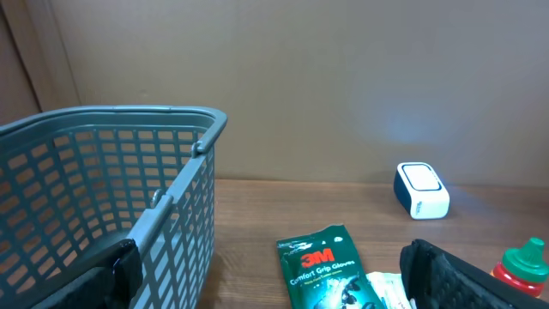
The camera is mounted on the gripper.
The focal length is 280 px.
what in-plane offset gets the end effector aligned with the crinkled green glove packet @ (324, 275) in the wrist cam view Shift it 8.0 cm right and 30.2 cm down.
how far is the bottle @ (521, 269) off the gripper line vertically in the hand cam The bottle @ (521, 269) is 18.6 cm down.
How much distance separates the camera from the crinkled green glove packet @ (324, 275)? It's roughly 45.0 cm from the lens.
